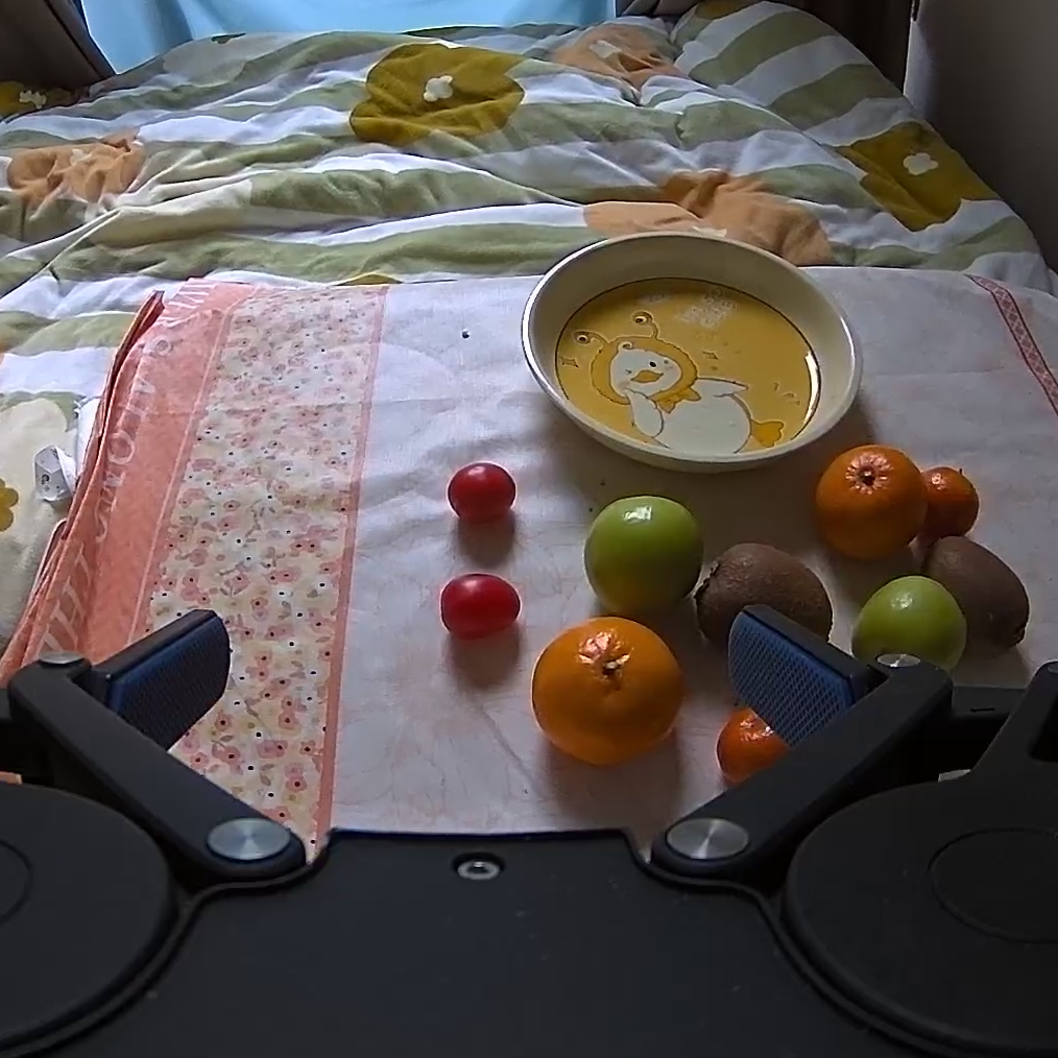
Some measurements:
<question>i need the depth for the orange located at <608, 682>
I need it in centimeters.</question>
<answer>roughly 29.1 cm</answer>
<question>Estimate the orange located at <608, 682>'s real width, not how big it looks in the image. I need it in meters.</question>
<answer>roughly 0.061 m</answer>
